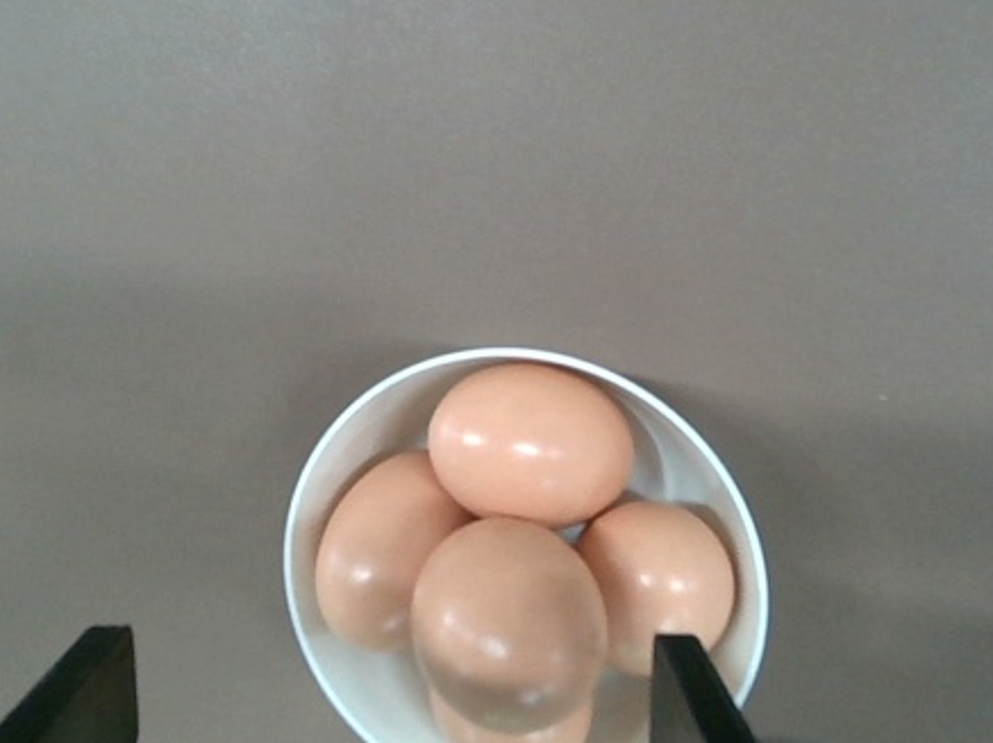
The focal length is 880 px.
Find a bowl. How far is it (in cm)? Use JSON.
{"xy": [376, 689], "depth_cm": 23.2}
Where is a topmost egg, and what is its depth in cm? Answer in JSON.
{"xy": [528, 439], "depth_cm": 20.4}
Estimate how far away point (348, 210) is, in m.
0.263
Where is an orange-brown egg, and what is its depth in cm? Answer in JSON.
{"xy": [660, 564], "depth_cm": 20.2}
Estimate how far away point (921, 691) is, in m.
0.242
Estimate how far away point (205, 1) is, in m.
0.264
